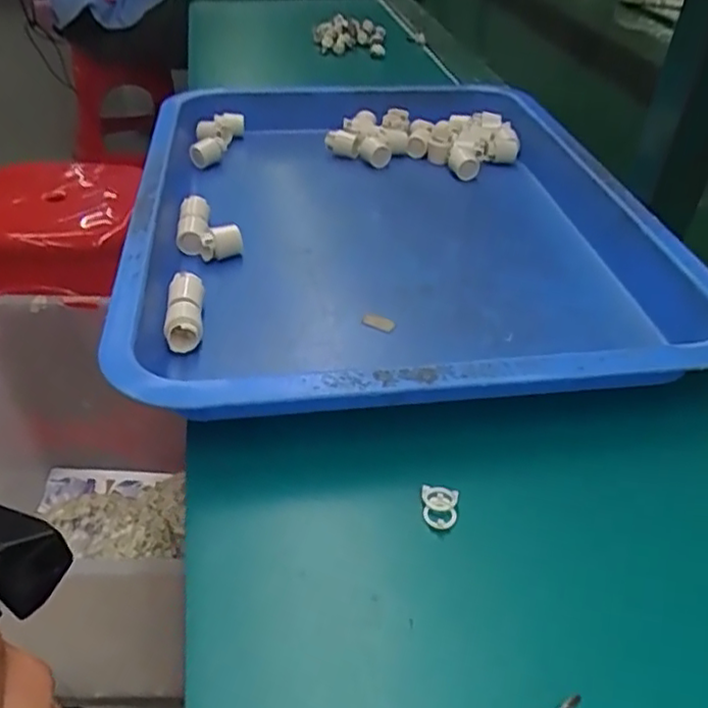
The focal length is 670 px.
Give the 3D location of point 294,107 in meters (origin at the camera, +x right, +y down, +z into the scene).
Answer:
(-0.062, -0.255, 0.690)

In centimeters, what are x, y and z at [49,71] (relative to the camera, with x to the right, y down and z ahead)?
(-93.2, -86.3, 204.2)

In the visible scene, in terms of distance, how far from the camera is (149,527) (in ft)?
3.453

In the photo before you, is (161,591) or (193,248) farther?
(161,591)

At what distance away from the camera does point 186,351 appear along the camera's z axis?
38.2 centimetres

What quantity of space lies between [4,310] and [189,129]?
22.86 inches

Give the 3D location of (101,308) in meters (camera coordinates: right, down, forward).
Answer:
(-0.397, -0.071, 1.050)

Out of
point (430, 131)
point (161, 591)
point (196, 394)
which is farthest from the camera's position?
point (161, 591)

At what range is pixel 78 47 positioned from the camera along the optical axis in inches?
75.30

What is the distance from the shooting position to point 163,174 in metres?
0.489

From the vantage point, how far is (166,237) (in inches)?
17.70

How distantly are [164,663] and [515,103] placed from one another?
0.637 m

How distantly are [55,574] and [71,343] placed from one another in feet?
2.781

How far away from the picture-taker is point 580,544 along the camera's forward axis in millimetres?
322

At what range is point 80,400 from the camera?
40.93 inches

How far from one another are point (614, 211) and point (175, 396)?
1.168 ft

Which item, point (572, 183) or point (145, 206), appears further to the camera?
point (572, 183)

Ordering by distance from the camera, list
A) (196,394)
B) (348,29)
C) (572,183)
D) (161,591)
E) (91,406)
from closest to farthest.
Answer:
(196,394), (572,183), (161,591), (348,29), (91,406)

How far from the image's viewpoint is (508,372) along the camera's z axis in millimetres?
318

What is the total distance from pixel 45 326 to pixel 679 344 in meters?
0.942

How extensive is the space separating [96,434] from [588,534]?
0.887 m

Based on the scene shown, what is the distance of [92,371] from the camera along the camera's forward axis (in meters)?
1.041

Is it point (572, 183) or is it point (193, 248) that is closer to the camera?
point (193, 248)
